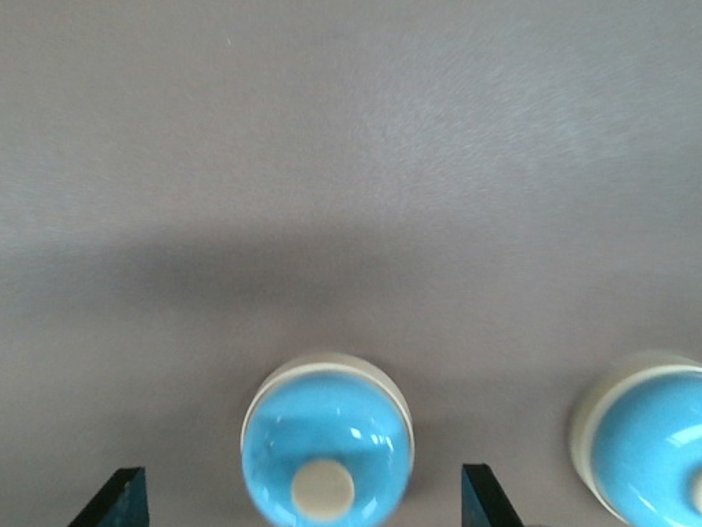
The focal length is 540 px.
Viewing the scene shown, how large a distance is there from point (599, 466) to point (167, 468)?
15.8 cm

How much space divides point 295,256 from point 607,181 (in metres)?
0.113

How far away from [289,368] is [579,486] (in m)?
0.119

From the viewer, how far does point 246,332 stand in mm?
199

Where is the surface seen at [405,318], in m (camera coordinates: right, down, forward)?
(0.020, 0.020, 0.196)

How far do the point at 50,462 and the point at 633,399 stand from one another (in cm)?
22.1

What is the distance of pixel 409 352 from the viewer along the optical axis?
0.198 metres

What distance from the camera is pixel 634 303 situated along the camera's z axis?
0.632 ft

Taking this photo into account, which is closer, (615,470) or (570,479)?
(615,470)

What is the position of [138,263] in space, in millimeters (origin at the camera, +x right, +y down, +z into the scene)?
(-79, 0, 197)

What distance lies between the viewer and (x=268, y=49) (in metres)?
0.186

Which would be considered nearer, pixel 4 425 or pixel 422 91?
pixel 422 91

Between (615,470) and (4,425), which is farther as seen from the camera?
(4,425)

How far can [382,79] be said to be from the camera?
0.186m

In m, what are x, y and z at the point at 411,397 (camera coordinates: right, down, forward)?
(0.022, 0.050, 0.200)

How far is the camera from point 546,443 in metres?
0.200

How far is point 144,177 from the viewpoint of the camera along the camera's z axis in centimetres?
19.3

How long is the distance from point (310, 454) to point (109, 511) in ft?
0.186

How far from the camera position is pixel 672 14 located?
0.592 feet

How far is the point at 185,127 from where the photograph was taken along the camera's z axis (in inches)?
7.48

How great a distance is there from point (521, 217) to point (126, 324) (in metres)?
0.151
